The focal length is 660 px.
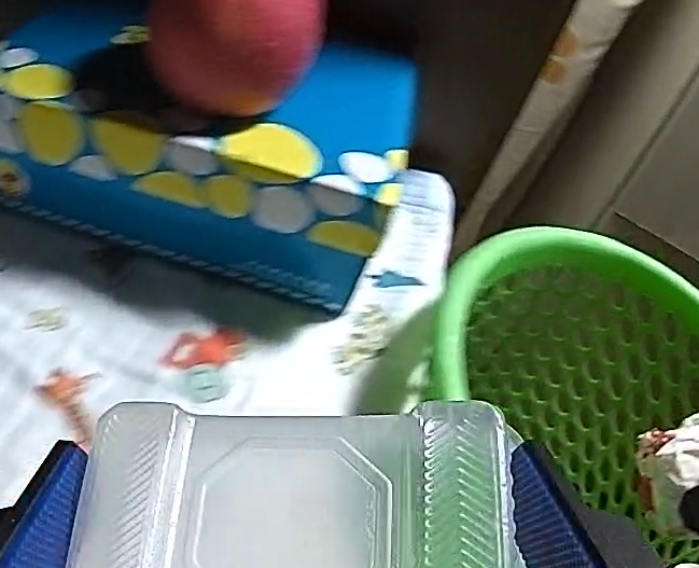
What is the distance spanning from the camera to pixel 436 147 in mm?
445

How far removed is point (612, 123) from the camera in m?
0.762

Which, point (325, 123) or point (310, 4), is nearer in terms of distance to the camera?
point (310, 4)

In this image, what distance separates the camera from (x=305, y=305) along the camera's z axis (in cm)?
35.1

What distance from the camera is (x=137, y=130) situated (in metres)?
0.279

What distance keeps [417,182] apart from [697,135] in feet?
1.231

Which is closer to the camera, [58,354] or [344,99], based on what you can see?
[58,354]

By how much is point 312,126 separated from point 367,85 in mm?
58

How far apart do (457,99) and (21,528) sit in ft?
1.280

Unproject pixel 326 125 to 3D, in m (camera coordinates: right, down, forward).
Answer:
(-0.010, -0.077, 0.316)

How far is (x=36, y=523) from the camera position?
86 millimetres

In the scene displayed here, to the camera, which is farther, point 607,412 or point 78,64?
point 607,412

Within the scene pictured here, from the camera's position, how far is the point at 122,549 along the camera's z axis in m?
0.100

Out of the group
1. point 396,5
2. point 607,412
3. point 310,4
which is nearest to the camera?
point 310,4

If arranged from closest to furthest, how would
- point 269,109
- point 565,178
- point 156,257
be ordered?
point 269,109 → point 156,257 → point 565,178

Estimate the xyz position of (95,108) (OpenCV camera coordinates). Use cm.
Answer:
(-11.6, -8.1, 28.2)

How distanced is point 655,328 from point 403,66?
0.239 meters

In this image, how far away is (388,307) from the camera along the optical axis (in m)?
0.362

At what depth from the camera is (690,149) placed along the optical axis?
0.628m

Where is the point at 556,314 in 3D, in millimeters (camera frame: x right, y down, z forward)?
(135, 20, 418)

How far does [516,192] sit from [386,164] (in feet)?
2.428

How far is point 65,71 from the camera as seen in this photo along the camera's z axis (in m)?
0.295

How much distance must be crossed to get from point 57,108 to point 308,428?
23.1 cm
